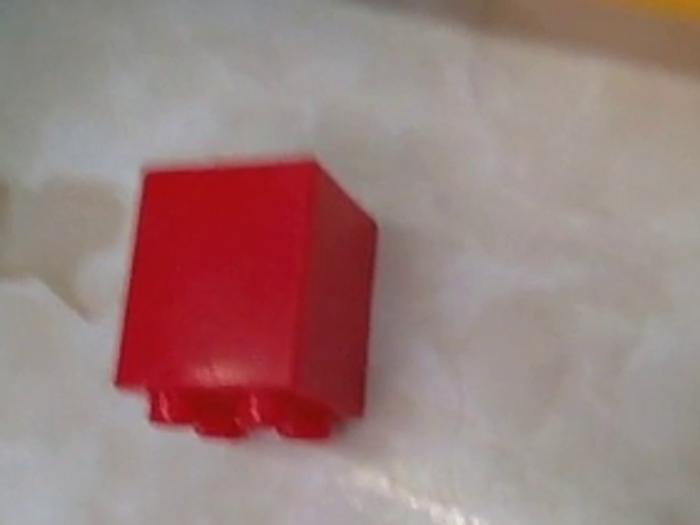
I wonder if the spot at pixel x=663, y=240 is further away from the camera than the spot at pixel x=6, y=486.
no

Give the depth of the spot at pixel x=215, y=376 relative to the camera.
16 cm

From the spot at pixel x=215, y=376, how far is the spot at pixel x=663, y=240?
8 cm

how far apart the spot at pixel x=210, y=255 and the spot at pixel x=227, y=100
6 cm

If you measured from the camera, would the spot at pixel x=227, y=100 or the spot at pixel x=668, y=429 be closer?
the spot at pixel x=668, y=429

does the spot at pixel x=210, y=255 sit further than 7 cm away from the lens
yes

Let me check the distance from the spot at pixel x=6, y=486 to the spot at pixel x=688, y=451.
13 cm

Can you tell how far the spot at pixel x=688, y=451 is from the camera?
16 cm

